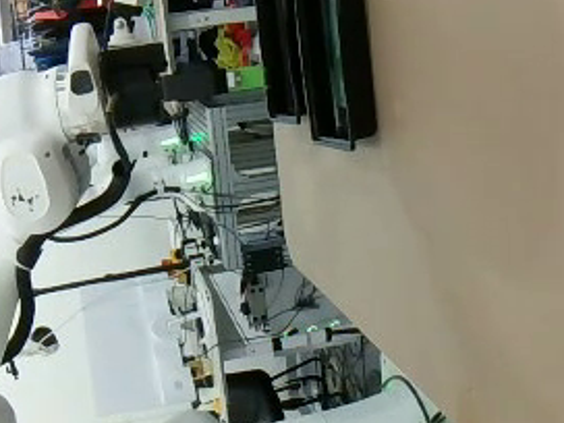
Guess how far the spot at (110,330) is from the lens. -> 2.799 m
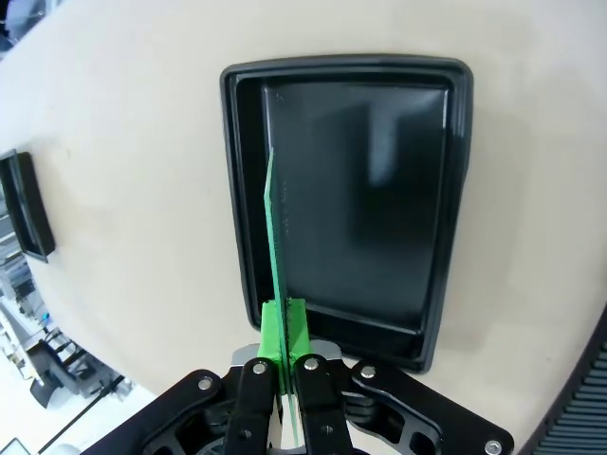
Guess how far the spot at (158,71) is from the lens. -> 0.239 m
